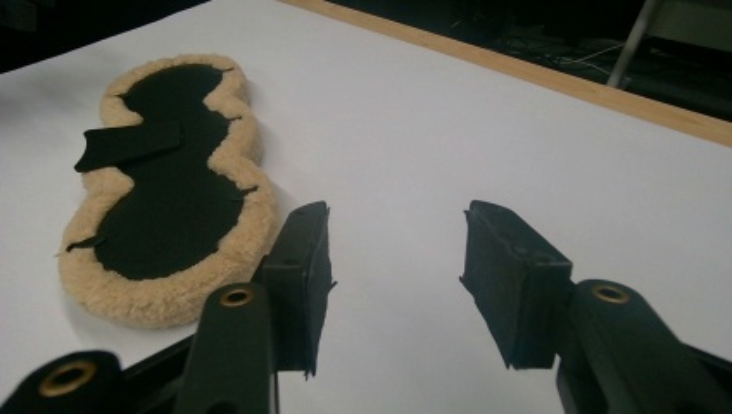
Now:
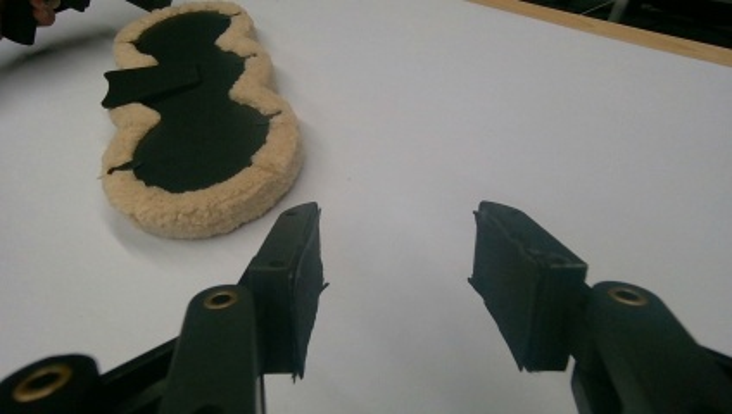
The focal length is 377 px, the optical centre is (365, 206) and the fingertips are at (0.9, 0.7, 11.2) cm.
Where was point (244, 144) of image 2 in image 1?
[214, 223]
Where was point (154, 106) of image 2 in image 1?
[129, 171]
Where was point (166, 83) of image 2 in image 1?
[146, 146]
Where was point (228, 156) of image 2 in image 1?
[195, 237]
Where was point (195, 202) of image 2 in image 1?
[152, 294]
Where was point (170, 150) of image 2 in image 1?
[136, 227]
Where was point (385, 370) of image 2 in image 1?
out of view
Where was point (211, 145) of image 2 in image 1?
[180, 223]
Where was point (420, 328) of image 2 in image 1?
out of view
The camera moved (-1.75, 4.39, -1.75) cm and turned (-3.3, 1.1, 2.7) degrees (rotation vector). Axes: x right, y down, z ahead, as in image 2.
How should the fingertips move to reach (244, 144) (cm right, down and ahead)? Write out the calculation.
Same point in image 1: (214, 223)
Lens distortion: small
Corrected for the turn = (214, 223) rotated by (3.3, -1.1, -2.7) degrees = (206, 209)
Shift in y = 209 - 144 = 65 px
Pixels from centre = 209 - 206 = 3 px
Depth = (focal length · move down - pixels from centre · move ahead) / shift = (377 · 4.39 - 3 · (-1.75)) / 65 = (1655.03 - (-5.25)) / 65 = 1660.28 / 65 = 25.5 cm
Right of the camera = (x - centre x) · depth / focal length = (244 - 365) · 25.5 / 377 = -8.2 cm
Down from the camera = (y - centre y) · depth / focal length = (144 - 206) · 25.5 / 377 = -4.2 cm
From the fingertips = (right, down, depth) - fingertips = (-8.2, -4.2, 25.5) - (0.9, 0.7, 11.2) = (-9.1, -4.9, 14.3) cm
Is that point where the fingertips would close? no
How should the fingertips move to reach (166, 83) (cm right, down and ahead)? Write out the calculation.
Same point in image 1: (146, 146)
Lens distortion: small
Corrected for the turn = (146, 146) rotated by (3.3, -1.1, -2.7) degrees = (131, 134)
Shift in y = 134 - 83 = 51 px
Pixels from centre = 134 - 206 = -72 px
Depth = (focal length · move down - pixels from centre · move ahead) / shift = (377 · 4.39 - (-72) · (-1.75)) / 51 = (1655.03 - 126) / 51 = 1529.03 / 51 = 30.0 cm
Right of the camera ≈ -16.0 cm
Down from the camera ≈ -9.9 cm
From the fingertips = (right, down, depth) - fingertips = (-16.0, -9.9, 30.0) - (0.9, 0.7, 11.2) = (-16.9, -10.6, 18.8) cm
Is that point where the fingertips would close? no
